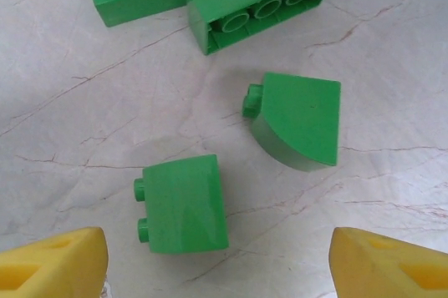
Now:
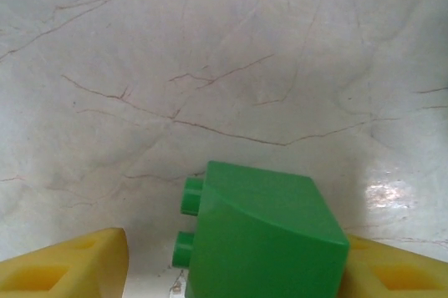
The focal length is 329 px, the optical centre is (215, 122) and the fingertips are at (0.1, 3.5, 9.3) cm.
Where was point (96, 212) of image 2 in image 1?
[29, 238]
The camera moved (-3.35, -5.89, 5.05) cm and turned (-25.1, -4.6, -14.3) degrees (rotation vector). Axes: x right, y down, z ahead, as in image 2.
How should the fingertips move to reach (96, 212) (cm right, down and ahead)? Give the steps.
In image 1: (29, 238)
Lens distortion: small
With the camera's turn undone = (29, 238) rotated by (25.1, 4.6, 14.3) degrees = (63, 46)
Disparity in y = 46 − 212 = -166 px
Pixels from centre = 46 − 122 = -76 px
Depth = (focal length × move down − pixels from centre × move ahead) / disparity = (329 × (-5.89) − (-76) × 5.05) / (-166) = (-1937.81 − (-383.8)) / (-166) = -1554.01 / (-166) = 9.4 cm
Right of the camera = (x − centre x) × depth / focal length = (96 − 215) × 9.4 / 329 = -3.4 cm
Down from the camera = (y − centre y) × depth / focal length = (212 − 122) × 9.4 / 329 = 2.6 cm
From the fingertips = (right, down, depth) − fingertips = (-3.4, 2.6, 9.4) − (0.1, 3.5, 9.3) = (-3.5, -0.9, 0.1) cm
Between the fingers? maybe
